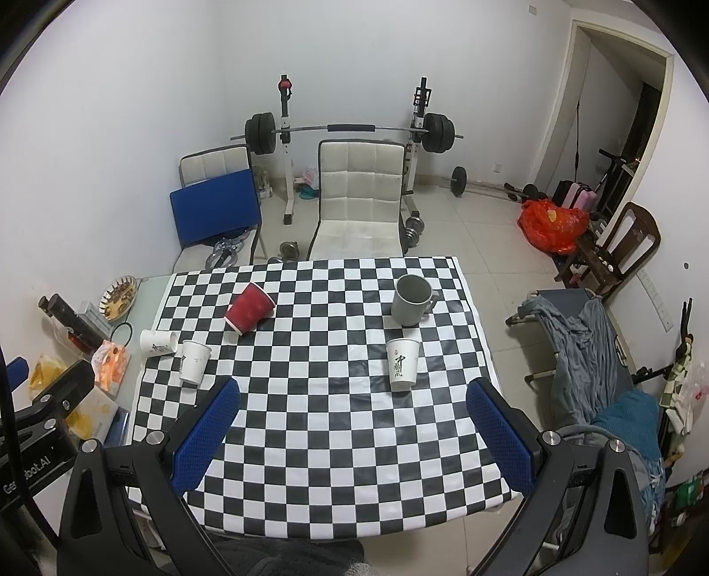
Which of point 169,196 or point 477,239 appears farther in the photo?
point 477,239

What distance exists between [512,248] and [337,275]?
6.137 ft

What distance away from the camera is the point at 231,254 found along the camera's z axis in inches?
47.45

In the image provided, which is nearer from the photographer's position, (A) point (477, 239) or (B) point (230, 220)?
(B) point (230, 220)

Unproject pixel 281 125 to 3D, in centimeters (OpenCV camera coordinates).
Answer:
(-56.8, -139.4, 179.7)

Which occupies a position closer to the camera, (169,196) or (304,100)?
(169,196)

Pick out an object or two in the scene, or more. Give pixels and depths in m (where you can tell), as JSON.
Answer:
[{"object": "white paper cup", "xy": [157, 342], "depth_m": 0.538}, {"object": "red ribbed cup", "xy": [249, 307], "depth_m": 0.599}, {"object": "grey mug", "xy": [412, 299]}, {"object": "checkered tablecloth", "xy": [337, 426], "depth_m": 0.511}]

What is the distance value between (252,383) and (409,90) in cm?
230.7

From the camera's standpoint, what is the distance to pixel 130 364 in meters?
0.55

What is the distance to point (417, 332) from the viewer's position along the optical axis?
2.120 ft

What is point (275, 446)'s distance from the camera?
0.48 m

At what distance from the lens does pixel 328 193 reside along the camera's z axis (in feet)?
4.12

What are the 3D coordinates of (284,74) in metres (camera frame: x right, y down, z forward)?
(-0.469, -1.550, 1.355)

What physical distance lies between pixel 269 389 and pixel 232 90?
2.20 metres

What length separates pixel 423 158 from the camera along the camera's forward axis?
88.54 inches

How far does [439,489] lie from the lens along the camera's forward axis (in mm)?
429

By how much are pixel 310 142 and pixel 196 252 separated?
4.681 ft

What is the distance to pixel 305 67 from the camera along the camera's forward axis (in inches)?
58.28
